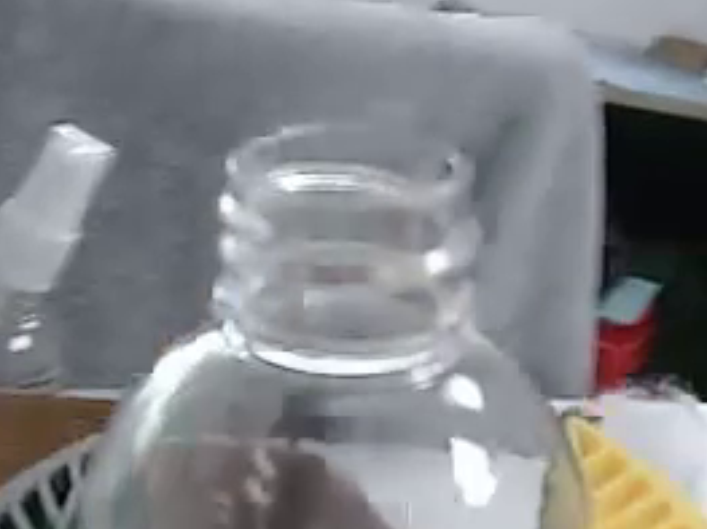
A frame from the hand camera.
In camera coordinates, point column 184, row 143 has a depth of 514 mm.
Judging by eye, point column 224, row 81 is 504 mm from the camera.
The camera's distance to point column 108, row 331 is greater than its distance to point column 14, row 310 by 173 mm.
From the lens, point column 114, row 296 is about 532 mm away.
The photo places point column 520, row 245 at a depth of 613 mm.
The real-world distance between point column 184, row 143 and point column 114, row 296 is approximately 76 mm.
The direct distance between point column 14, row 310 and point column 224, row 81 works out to 171 mm.
